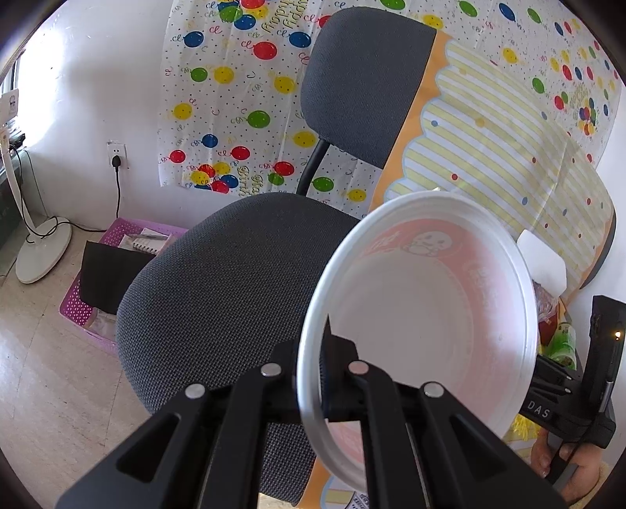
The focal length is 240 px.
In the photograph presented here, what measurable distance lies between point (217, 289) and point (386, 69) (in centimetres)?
34.2

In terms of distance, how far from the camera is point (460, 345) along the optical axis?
0.130m

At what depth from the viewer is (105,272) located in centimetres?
40.1

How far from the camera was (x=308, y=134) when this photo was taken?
47.2 cm

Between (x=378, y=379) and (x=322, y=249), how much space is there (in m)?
0.207

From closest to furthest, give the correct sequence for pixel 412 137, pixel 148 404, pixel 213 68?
pixel 148 404
pixel 412 137
pixel 213 68

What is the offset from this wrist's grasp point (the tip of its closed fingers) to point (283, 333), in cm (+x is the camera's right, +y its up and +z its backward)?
(-2.3, -2.2, -5.7)

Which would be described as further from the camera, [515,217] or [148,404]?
[515,217]

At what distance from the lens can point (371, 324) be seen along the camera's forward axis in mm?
132

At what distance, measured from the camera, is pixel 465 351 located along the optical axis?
0.419ft

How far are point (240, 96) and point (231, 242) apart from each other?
379 millimetres

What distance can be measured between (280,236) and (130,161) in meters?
0.597

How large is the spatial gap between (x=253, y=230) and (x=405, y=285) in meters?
0.178

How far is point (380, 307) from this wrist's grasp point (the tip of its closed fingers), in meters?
0.040

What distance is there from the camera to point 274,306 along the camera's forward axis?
0.662 feet

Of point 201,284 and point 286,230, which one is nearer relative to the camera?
point 201,284

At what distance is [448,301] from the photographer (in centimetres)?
13.3

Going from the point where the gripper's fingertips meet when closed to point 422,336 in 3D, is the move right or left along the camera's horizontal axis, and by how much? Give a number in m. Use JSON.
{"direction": "right", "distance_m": 0.070}

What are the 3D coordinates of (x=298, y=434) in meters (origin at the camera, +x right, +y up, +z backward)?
(-0.010, -0.117, -0.134)

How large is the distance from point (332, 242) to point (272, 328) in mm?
133

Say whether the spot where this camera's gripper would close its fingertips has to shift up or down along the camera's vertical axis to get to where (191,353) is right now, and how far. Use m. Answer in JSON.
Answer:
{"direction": "down", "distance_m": 0.031}

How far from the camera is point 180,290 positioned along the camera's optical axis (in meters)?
0.179

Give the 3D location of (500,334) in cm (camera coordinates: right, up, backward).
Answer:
(11.4, -4.3, -10.8)

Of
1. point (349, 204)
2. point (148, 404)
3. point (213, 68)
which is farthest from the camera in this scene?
point (349, 204)

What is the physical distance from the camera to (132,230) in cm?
52.0

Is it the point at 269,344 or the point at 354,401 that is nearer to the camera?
the point at 354,401

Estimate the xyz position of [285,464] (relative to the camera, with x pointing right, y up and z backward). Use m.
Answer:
(-0.018, -0.133, -0.118)
